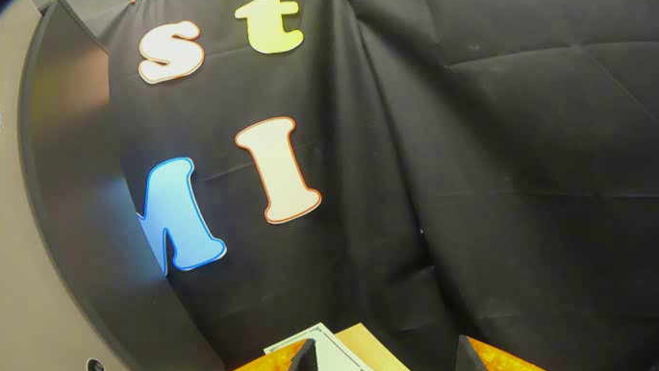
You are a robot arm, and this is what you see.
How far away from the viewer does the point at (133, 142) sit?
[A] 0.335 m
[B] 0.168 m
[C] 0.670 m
[C] 0.670 m
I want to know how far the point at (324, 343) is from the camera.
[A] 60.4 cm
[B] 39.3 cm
[A] 60.4 cm
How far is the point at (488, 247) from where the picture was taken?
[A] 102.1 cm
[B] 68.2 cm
[B] 68.2 cm
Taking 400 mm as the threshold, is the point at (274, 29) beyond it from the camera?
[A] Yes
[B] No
[A] Yes
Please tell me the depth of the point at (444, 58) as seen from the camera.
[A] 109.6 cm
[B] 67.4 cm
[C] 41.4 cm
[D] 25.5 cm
[B] 67.4 cm
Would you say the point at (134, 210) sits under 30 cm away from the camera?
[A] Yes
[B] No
[B] No
